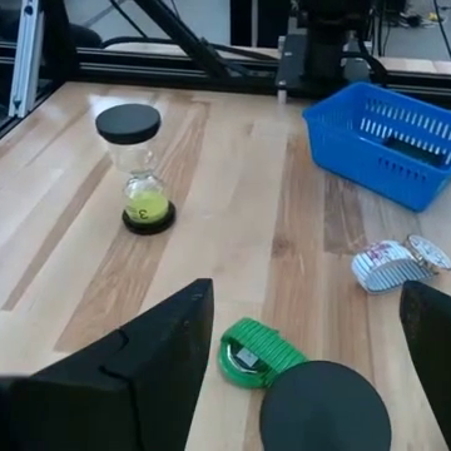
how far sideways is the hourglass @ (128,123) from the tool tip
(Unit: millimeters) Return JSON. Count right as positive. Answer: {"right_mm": -114}
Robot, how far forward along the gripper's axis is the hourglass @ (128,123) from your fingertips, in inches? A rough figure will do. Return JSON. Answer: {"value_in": 8}
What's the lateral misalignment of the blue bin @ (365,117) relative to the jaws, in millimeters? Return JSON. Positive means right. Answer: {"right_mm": 97}
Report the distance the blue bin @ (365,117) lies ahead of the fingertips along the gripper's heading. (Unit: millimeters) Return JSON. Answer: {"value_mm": 384}
